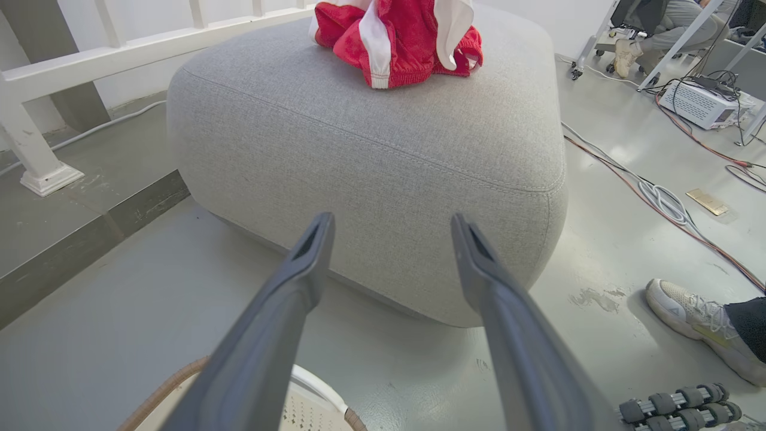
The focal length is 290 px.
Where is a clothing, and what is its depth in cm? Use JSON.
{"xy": [405, 39], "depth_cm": 30.2}
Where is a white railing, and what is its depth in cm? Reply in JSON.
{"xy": [88, 63], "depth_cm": 46.5}
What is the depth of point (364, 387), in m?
0.42
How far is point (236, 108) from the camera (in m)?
0.33
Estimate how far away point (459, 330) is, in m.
0.50
